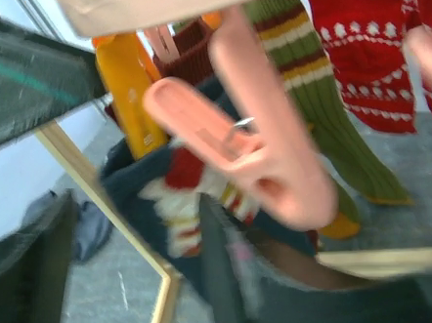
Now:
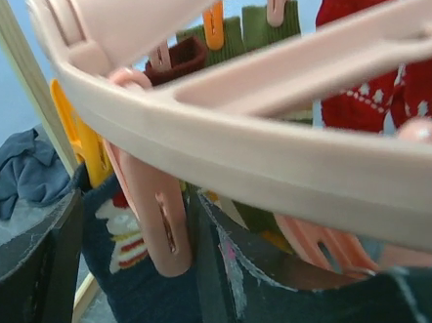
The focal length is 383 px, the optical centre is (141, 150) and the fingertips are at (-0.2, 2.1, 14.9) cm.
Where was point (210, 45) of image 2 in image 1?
[212, 26]
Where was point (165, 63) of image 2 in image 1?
[173, 52]
